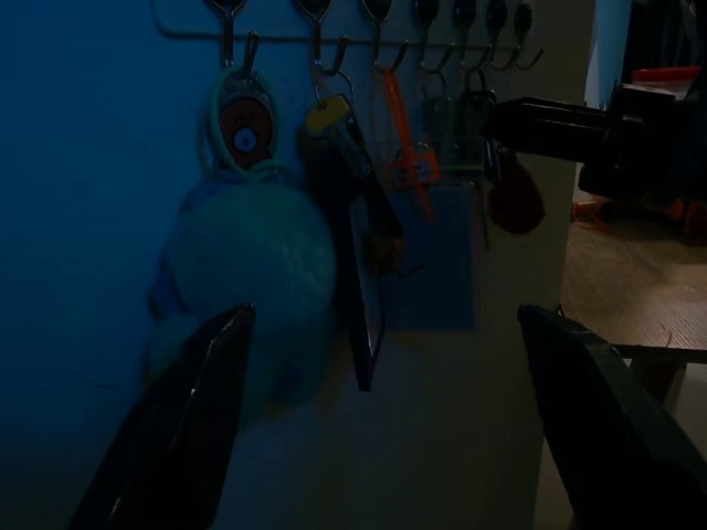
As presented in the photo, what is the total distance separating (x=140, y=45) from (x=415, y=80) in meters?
0.157

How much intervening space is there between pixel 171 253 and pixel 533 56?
12.21 inches

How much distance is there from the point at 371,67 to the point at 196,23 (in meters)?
0.097

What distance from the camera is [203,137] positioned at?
0.133 metres

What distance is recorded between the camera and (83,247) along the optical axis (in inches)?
4.37

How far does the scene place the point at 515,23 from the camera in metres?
0.294

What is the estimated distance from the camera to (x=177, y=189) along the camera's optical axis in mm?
129

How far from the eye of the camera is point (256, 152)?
151mm

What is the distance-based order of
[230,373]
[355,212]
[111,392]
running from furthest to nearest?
[355,212], [111,392], [230,373]

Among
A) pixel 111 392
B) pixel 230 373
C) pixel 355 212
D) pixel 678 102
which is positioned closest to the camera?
pixel 230 373

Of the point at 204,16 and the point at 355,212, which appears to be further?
the point at 355,212

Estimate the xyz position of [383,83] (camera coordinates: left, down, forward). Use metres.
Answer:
(-0.015, -0.088, 0.211)

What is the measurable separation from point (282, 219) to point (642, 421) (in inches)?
4.05

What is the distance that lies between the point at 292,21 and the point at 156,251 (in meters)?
0.095

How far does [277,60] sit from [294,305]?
0.088 m

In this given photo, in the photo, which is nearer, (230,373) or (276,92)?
(230,373)

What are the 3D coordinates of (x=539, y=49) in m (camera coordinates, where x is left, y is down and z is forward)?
(-0.142, -0.165, 0.330)

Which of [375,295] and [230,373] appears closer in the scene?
[230,373]

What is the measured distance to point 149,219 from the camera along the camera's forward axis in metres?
0.124

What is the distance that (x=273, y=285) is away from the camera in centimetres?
13.1

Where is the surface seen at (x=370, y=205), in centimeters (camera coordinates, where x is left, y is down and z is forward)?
(-0.7, -2.4, 17.8)

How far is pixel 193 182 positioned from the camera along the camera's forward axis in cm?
13.3

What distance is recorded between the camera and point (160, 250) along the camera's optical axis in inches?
5.02
